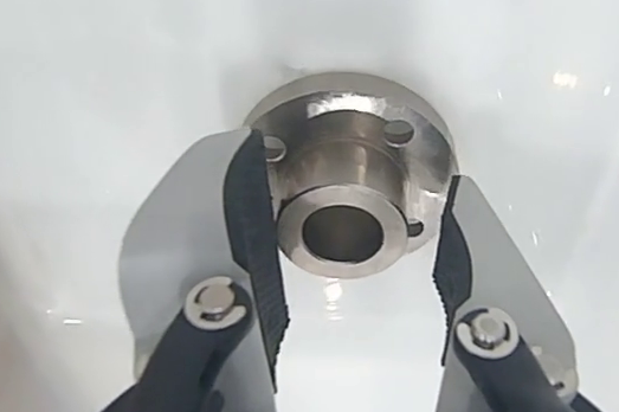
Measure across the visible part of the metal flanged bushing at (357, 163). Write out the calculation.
Real size ≈ 4.7 cm
Edge pixels: (332, 74), (386, 267)
Size in the image = √((386 − 332)² + (267 − 74)²) = 200 px
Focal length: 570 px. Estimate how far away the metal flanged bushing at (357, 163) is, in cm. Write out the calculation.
Depth = focal length × real size / size in the image = 570 × 4.7 / 200 = 13.4 cm
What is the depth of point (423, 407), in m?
0.219
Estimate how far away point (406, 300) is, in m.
0.176
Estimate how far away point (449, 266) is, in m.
0.110
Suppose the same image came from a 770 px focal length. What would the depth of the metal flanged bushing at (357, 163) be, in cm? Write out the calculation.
Depth = focal length × real size / size in the image = 770 × 4.7 / 200 = 18.1 cm
